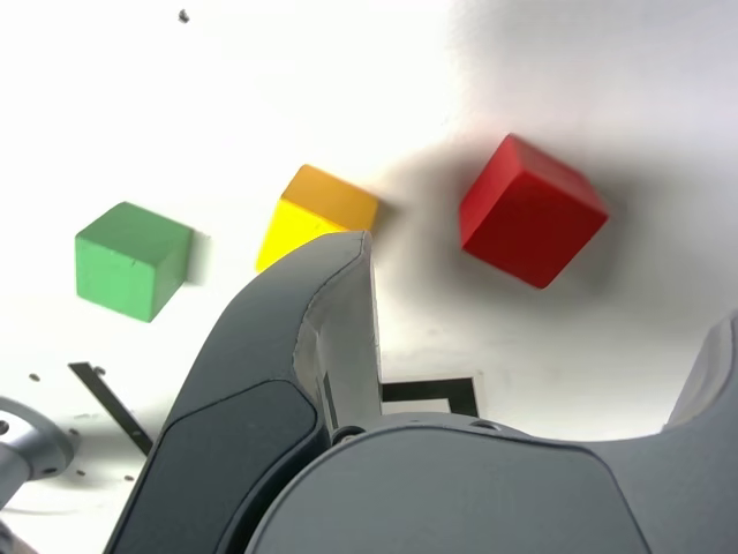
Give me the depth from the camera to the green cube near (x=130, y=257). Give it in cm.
21
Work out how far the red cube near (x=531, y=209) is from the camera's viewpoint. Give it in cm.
17
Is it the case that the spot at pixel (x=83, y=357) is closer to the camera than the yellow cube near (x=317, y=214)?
no
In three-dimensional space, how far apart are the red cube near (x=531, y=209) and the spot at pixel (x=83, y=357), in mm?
318
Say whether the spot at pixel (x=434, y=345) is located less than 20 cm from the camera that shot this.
no
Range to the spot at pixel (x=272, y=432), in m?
0.07
